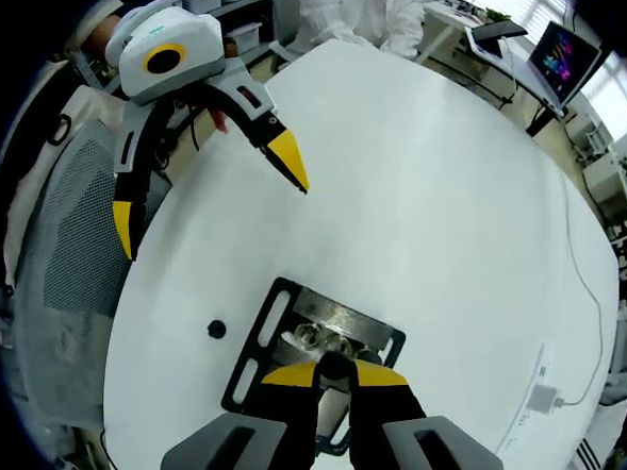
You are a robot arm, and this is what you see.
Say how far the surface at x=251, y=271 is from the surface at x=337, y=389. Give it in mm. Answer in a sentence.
distance from the surface at x=251, y=271 to the surface at x=337, y=389 is roughly 133 mm

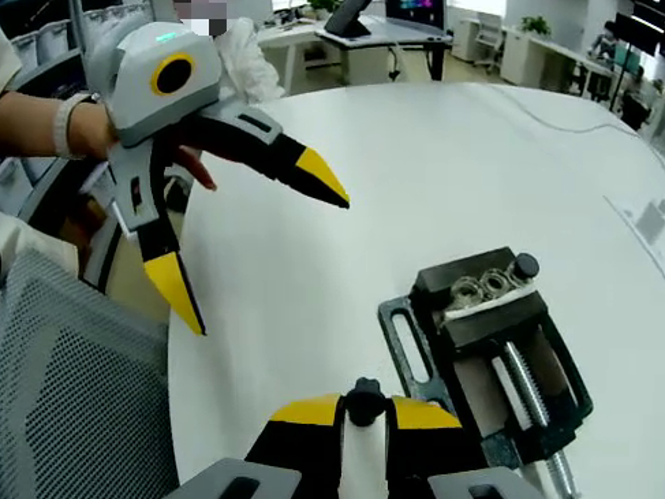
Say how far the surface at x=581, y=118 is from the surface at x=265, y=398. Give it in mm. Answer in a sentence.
distance from the surface at x=581, y=118 to the surface at x=265, y=398 is roughly 866 mm

